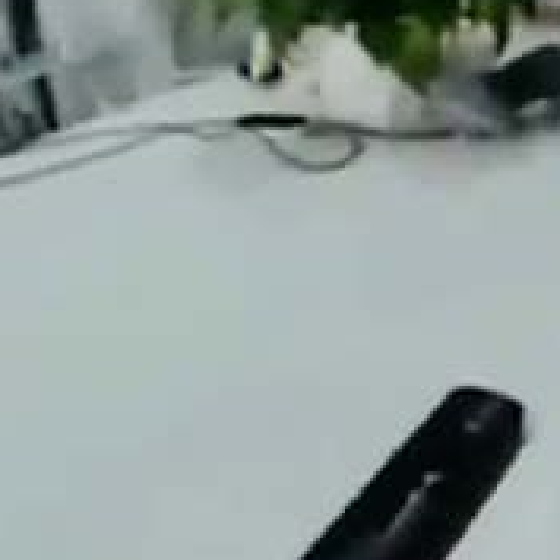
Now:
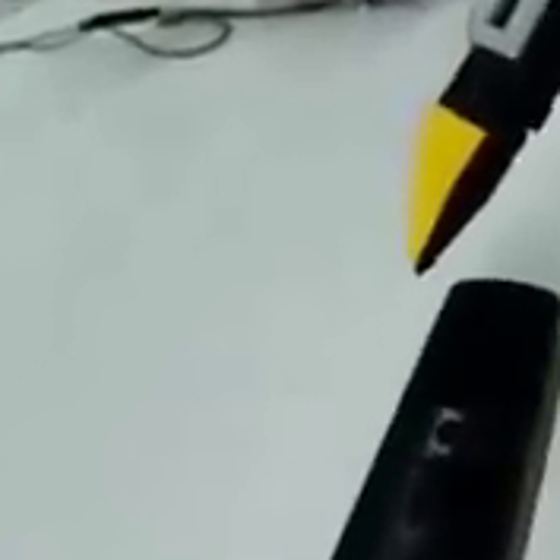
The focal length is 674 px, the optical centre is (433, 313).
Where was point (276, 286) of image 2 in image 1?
[341, 368]
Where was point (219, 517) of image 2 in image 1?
[260, 508]
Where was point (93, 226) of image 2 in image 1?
[220, 302]
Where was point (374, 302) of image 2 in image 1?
[406, 389]
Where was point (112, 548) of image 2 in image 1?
[186, 516]
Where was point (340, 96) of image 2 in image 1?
[432, 222]
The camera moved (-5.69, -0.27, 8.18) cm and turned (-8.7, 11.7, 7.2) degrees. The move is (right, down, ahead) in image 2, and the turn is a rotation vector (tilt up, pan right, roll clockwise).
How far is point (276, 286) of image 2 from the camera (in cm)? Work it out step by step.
In image 1: (341, 368)
Lens distortion: small
With the camera's turn undone = (341, 368) rotated by (8.7, -11.7, -7.2) degrees = (197, 286)
Parallax in x = 197 − 276 = -79 px
Pixels from centre = 197 − 433 = -236 px
Depth = (focal length × move right − pixels from centre × move ahead) / parallax = (674 × (-5.69) − (-236) × 8.18) / (-79) = (-3835.06 − (-1930.48)) / (-79) = -1904.58 / (-79) = 24.1 cm
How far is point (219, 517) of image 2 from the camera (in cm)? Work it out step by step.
In image 1: (260, 508)
Lens distortion: too large to triangulate
Estimated depth ≈ 16.9 cm
